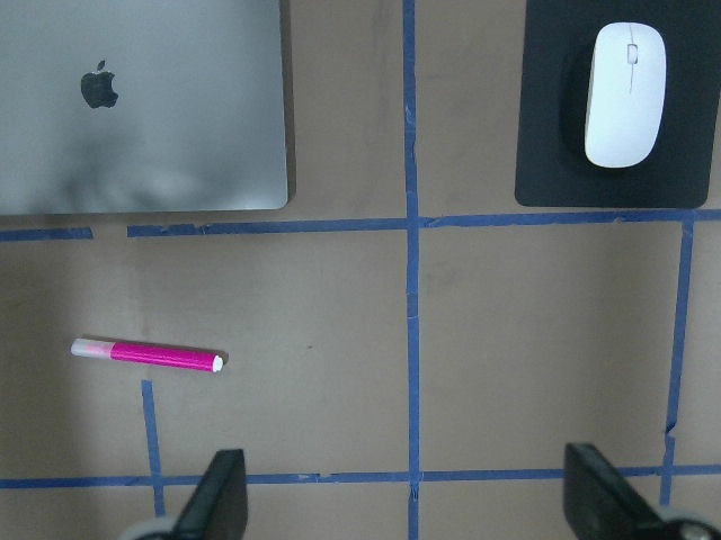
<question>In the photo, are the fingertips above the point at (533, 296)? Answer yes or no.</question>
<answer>no</answer>
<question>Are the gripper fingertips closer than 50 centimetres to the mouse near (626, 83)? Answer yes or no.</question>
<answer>yes</answer>
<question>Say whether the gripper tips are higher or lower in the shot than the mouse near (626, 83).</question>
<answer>lower</answer>
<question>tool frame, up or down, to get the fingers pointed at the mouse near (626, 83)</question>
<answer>up</answer>
